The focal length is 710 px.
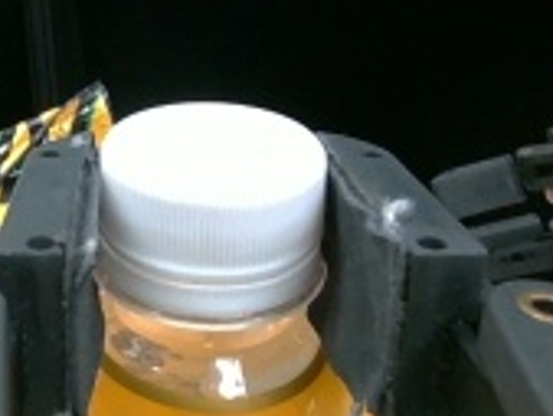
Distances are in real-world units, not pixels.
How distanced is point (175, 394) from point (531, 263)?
262mm

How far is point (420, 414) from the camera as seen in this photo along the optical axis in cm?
8.2

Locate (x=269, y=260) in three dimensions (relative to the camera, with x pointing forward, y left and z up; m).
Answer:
(0.084, 0.001, -0.006)

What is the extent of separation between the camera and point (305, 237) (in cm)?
8.7

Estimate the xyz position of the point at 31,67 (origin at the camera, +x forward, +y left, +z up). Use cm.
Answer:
(143.1, 51.9, 29.7)

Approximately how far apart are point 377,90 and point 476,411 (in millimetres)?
1146

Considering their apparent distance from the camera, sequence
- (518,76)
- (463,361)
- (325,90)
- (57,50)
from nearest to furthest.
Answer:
1. (463,361)
2. (518,76)
3. (325,90)
4. (57,50)

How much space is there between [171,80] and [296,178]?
4.317 ft

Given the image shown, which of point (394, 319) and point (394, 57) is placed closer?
point (394, 319)

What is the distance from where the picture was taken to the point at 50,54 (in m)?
1.379

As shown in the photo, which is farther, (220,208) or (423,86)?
(423,86)

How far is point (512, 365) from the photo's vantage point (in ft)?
0.219

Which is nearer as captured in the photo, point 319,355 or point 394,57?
point 319,355

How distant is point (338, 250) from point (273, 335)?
0.043 ft

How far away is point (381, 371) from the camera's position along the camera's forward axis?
3.16 inches

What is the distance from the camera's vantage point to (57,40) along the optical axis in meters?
1.374

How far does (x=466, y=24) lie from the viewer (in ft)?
3.588

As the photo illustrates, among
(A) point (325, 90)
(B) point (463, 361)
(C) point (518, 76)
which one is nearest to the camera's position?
(B) point (463, 361)

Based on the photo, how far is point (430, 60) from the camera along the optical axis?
1135 mm

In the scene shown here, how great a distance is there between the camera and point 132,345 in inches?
3.47

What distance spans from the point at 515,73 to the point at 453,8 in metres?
0.130

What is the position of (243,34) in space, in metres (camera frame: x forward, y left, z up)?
(1.255, 0.059, 0.309)
